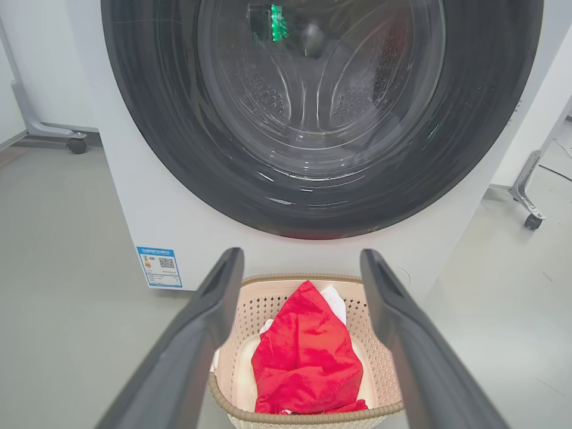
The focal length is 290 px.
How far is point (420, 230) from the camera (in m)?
0.477
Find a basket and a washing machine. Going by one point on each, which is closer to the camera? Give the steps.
Basket: at (266, 292), depth ≈ 47.2 cm
Washing machine: at (303, 117), depth ≈ 41.6 cm
Depths: 41.6 < 47.2
Closer to the camera: washing machine
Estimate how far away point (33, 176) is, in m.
0.792
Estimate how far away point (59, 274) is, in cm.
56.2
